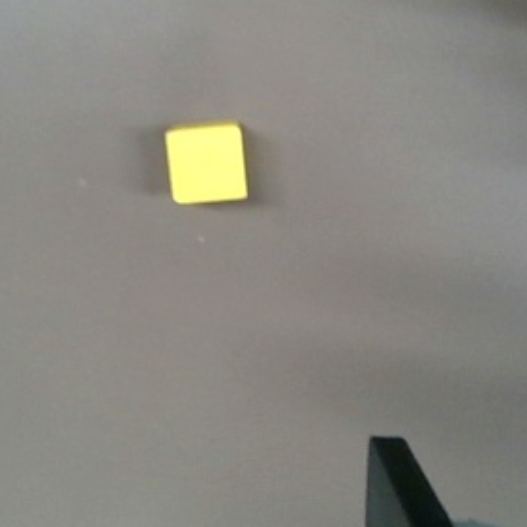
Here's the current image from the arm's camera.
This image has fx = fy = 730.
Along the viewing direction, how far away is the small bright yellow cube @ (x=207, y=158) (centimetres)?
about 48.8 centimetres
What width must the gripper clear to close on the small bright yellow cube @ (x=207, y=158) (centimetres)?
about 4.9 centimetres
